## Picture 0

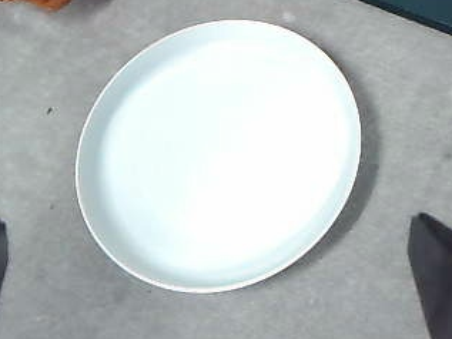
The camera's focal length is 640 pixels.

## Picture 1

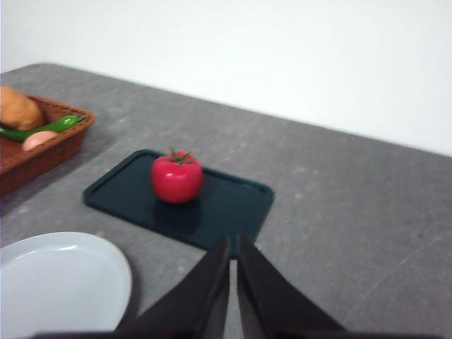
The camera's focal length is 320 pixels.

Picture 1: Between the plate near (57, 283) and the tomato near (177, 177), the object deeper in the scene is the tomato.
